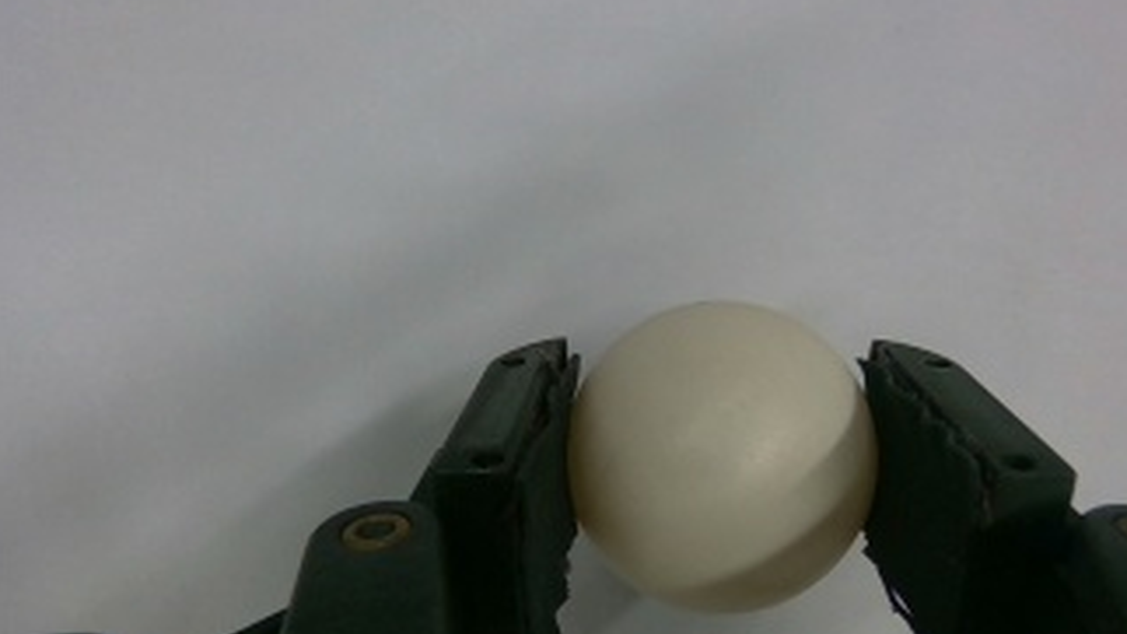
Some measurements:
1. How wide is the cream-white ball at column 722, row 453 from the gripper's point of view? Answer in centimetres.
3.3cm
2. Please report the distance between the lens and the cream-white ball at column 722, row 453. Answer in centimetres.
7.5cm
